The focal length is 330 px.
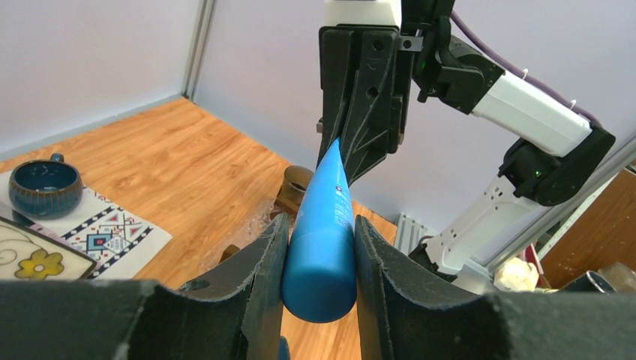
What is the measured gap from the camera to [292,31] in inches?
31.91

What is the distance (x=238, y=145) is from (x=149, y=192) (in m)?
0.287

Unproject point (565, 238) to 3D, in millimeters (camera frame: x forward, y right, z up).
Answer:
(2066, 1553, -356)

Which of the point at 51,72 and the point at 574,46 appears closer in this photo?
the point at 51,72

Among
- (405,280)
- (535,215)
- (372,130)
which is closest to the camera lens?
(405,280)

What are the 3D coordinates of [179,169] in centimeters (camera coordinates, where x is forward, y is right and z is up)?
(70.0, -31.3, 3.0)

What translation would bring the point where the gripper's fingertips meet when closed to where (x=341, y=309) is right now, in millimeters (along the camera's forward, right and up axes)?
(-32, 8, -28)

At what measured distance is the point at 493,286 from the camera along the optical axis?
87.2 centimetres

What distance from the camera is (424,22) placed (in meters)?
0.293

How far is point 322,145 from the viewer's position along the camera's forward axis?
237 millimetres

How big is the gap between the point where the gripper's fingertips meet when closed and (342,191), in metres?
0.027

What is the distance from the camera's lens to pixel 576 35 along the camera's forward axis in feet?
2.091

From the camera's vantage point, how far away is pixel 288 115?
36.15 inches

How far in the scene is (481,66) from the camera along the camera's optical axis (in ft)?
1.092

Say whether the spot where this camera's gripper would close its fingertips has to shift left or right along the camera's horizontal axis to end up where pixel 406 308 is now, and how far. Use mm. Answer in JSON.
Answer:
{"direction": "right", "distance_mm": 17}

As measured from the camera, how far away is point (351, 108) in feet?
0.771

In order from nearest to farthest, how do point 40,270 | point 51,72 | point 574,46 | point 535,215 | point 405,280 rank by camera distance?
point 405,280 < point 40,270 < point 51,72 < point 574,46 < point 535,215

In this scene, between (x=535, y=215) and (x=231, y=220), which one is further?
(x=535, y=215)

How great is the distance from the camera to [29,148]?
0.585 meters

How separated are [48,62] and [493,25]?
2.766 ft

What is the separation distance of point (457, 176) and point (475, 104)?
1.753 feet

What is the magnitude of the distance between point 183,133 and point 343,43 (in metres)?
0.671

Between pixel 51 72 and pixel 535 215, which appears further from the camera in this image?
pixel 535 215

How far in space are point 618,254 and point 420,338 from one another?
106.93 inches

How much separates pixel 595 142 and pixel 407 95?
315mm

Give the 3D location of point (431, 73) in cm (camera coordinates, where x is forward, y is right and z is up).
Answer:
(32.7, 10.9, 11.1)

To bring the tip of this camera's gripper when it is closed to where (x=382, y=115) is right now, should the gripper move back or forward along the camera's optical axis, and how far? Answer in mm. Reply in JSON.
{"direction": "forward", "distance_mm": 107}
